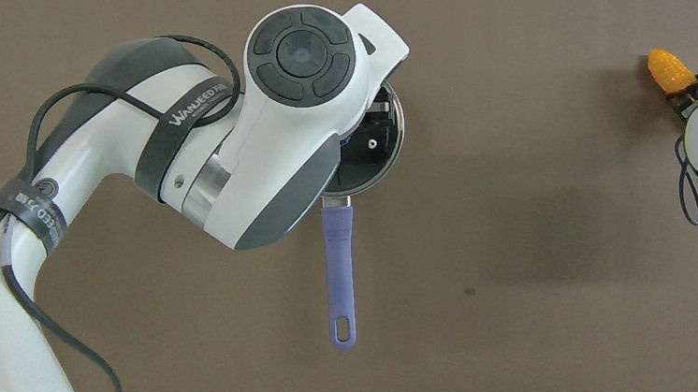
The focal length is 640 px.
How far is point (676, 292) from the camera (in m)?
0.854
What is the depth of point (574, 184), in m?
0.869
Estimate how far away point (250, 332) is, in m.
0.842
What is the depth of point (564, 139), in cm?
88.3
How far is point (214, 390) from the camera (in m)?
0.823
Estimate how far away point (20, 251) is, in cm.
38.8
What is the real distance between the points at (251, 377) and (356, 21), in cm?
51.5
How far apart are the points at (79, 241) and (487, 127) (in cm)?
56.9
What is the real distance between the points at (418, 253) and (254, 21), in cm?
38.9
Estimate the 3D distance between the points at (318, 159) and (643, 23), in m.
0.639
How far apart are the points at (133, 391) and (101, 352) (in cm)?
6.5
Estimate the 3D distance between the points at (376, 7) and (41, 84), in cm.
47.1
